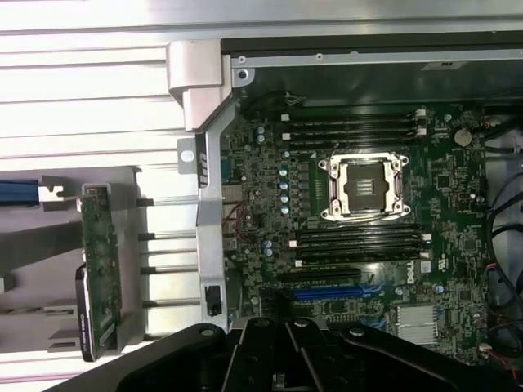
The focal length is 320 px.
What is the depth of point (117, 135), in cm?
37.0
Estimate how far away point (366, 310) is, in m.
0.364
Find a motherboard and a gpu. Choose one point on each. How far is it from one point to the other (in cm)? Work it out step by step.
Motherboard: at (270, 176), depth ≈ 35.5 cm
Gpu: at (100, 269), depth ≈ 31.0 cm
Difference across the image ≈ 19.0 cm
Depth difference = 35.5 - 31.0 = 4.5 cm
Total distance = √(difference across the image² + depth difference²) = √(19.0² + 4.5²) = 19.5 cm
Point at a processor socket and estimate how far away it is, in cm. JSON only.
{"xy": [364, 186], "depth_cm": 35.7}
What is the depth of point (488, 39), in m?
0.209
